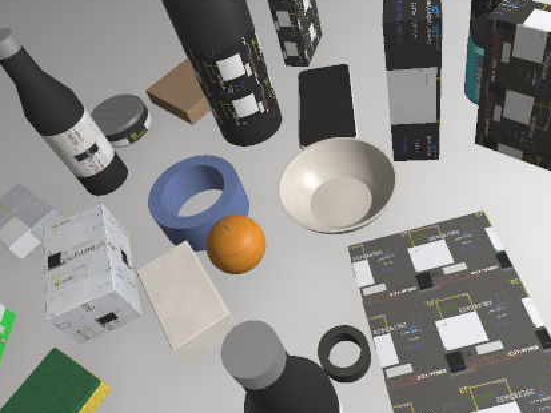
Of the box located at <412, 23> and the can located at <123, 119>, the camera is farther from the can.
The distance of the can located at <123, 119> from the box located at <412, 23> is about 43.9 cm.
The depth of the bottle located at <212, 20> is 52.9 cm.
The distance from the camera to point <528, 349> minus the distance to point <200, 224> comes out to -14.3 cm.
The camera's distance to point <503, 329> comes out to 42.5 cm.
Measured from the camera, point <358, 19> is 79.7 cm away.
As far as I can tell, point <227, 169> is 59.4 cm from the camera.
